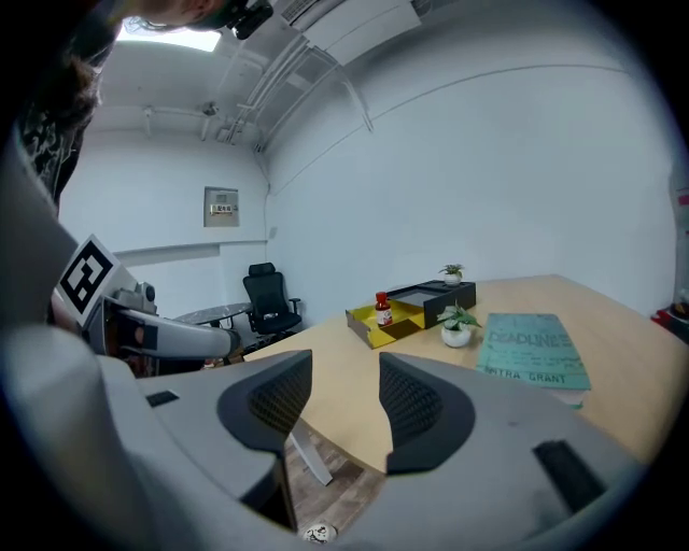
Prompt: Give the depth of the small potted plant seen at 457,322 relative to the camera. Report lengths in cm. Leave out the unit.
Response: 28.1

